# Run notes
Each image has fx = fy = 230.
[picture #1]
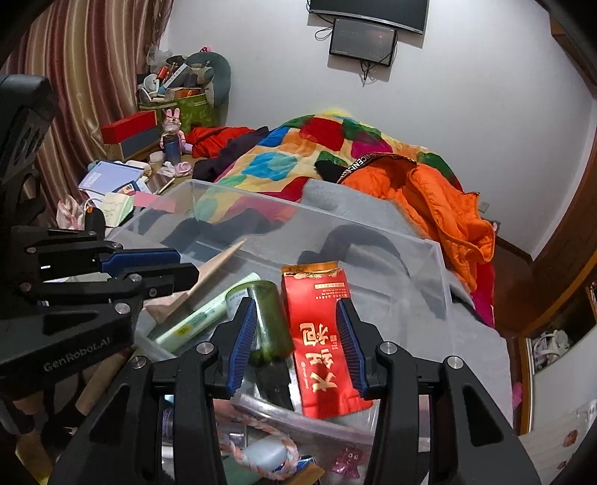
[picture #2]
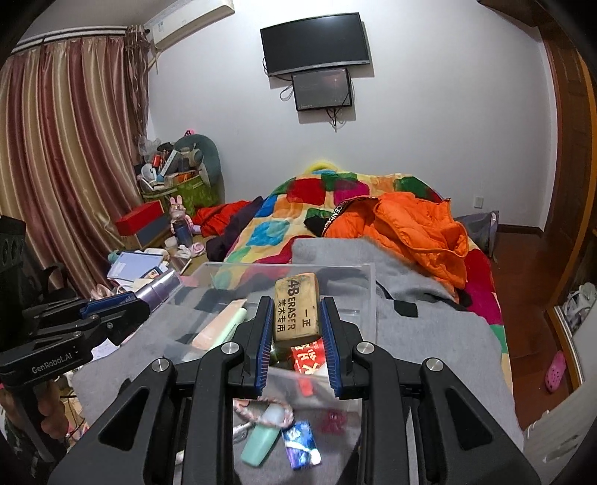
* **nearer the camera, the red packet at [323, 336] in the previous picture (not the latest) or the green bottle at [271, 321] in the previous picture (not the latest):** the green bottle
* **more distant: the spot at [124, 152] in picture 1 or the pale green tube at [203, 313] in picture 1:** the spot at [124, 152] in picture 1
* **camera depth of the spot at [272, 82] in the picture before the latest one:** 137.5 cm
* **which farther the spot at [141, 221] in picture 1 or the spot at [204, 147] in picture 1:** the spot at [204, 147] in picture 1
